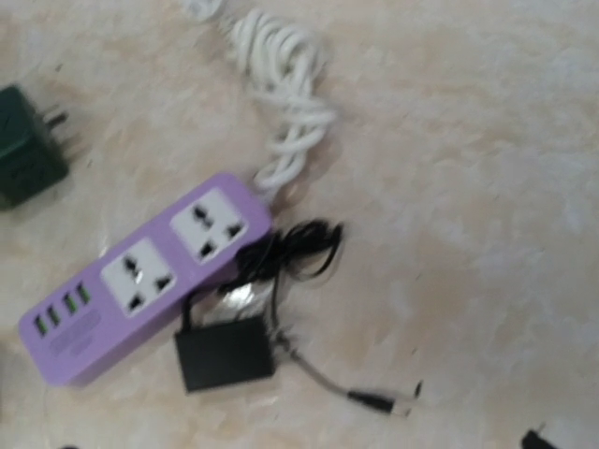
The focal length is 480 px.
* **pixel <220, 41> distance from lens:** 35.5 centimetres.
* **pixel <210, 391> distance from lens:** 26.5 centimetres.
* **pixel <309, 235> distance from lens:** 28.3 centimetres.
* **pixel <365, 115> distance from lens:** 32.9 centimetres.
* **pixel <475, 274> distance from lens:** 28.7 centimetres.
* **pixel <512, 223> distance from lens:** 29.9 centimetres.
